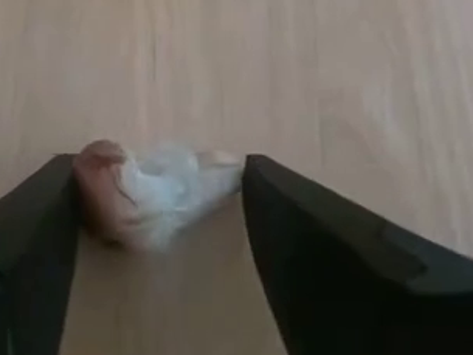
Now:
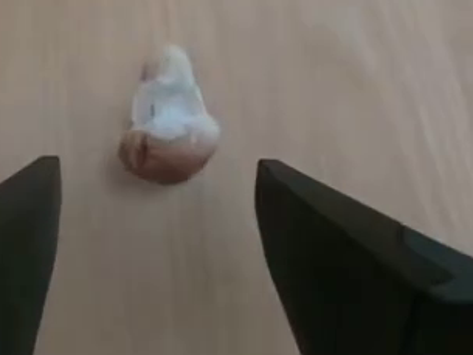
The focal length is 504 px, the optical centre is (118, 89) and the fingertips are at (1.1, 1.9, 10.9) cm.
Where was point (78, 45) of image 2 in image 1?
[41, 72]
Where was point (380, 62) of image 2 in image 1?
[407, 143]
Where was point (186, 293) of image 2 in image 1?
out of view
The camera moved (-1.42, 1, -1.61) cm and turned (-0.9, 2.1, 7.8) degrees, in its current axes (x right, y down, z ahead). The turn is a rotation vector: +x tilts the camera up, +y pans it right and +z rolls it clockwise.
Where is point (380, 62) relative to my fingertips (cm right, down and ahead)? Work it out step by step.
Match in image 1: (407, 143)
Lens distortion: small
Without the rotation = (407, 143) rotated by (0.9, -2.1, -7.8) degrees = (387, 96)
Disparity in y = 96 - 62 = 34 px
Pixels from centre = 96 - 89 = 7 px
Depth = (focal length × move down - pixels from centre × move ahead) / disparity = (504 × 1 - 7 × (-1.61)) / 34 = (504 - (-11.27)) / 34 = 515.27 / 34 = 15.2 cm
Right of the camera = (x - centre x) × depth / focal length = (380 - 118) × 15.2 / 504 = 7.9 cm
Down from the camera = (y - centre y) × depth / focal length = (62 - 89) × 15.2 / 504 = -0.8 cm
Offset = (right, down, depth) - fingertips = (7.9, -0.8, 15.2) - (1.1, 1.9, 10.9) = (6.8, -2.7, 4.3) cm
Between the fingers? no
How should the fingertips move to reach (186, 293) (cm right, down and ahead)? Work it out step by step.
Match in image 1: out of view, so can't triangulate
Depth ≈ 12.5 cm
Right of the camera = (x - centre x) × depth / focal length = (186 - 118) × 12.5 / 504 = 1.7 cm
Down from the camera = (y - centre y) × depth / focal length = (293 - 89) × 12.5 / 504 = 5.1 cm
Offset = (right, down, depth) - fingertips = (1.7, 5.1, 12.5) - (1.1, 1.9, 10.9) = (0.6, 3.2, 1.6) cm
Between the fingers? no
